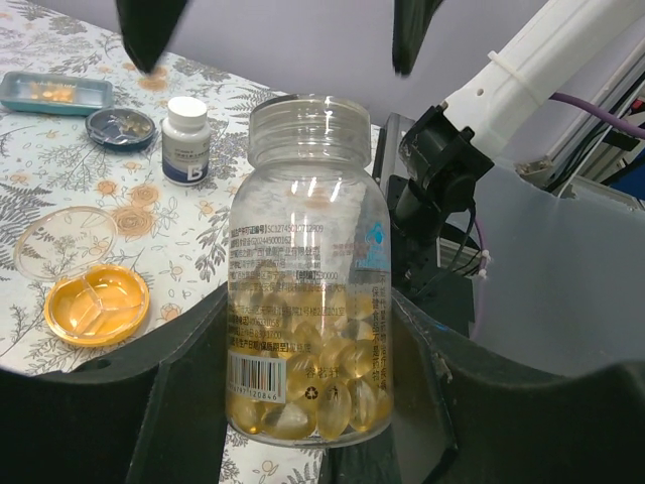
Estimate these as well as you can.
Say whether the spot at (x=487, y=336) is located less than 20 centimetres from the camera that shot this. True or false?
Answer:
false
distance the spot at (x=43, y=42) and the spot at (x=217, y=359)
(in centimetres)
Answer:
67.2 centimetres
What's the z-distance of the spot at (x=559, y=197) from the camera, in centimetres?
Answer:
67.4 centimetres
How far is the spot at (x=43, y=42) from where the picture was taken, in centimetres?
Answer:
56.9 centimetres
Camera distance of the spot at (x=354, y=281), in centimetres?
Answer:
10.2 centimetres
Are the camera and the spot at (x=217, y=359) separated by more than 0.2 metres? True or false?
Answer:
false
